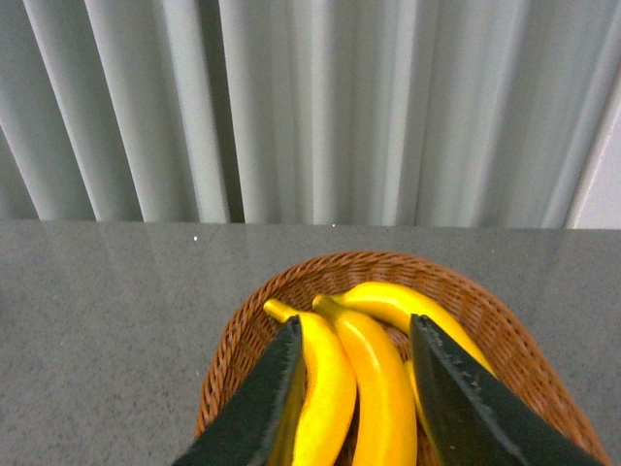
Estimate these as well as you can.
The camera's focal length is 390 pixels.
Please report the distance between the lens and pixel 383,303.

About 39.1 cm

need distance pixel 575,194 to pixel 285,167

About 45.1 cm

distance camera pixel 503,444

About 6.5 cm

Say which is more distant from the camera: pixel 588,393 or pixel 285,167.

Pixel 285,167

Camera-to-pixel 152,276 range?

About 50.8 cm

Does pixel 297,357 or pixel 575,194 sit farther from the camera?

Pixel 575,194

